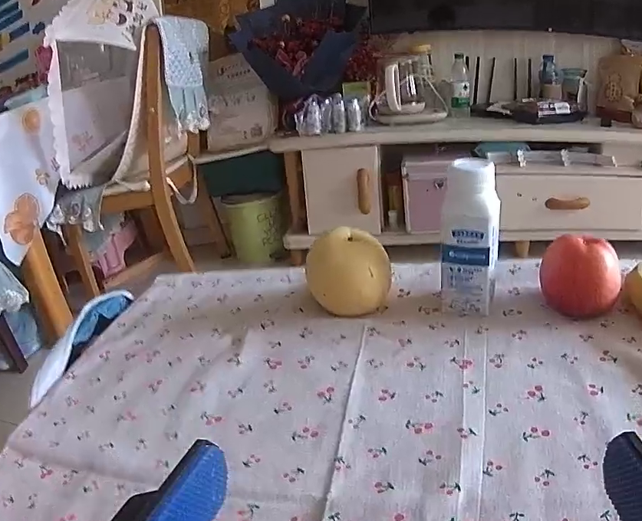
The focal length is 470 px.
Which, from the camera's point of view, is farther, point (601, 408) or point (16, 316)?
point (16, 316)

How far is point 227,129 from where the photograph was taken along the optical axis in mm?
1607

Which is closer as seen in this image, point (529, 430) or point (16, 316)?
point (529, 430)

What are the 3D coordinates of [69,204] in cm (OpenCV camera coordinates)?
(-83.7, -20.0, 138.9)

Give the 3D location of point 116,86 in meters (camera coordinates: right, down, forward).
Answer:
(-0.672, -0.559, 1.342)

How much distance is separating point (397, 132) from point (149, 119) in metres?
0.740

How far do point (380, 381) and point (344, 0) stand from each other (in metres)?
1.468

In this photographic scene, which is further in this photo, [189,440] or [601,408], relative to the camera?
[189,440]

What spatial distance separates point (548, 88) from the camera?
141.6 centimetres

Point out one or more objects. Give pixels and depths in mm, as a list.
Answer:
- TV cabinet (507, 178): 1327 mm
- white plastic bottle (469, 239): 378 mm
- yellow pear (349, 283): 413 mm
- cherry-print tablecloth (422, 499): 240 mm
- wooden chair (146, 155): 1362 mm
- red apple (581, 275): 355 mm

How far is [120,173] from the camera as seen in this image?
4.452 ft

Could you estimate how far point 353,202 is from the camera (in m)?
1.481

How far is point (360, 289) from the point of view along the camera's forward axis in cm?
41.4

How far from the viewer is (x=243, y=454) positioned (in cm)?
29.8

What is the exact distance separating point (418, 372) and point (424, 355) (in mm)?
23

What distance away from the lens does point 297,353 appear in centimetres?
39.7

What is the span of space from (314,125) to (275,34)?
0.365 metres

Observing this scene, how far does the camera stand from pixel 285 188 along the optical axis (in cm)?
163.1
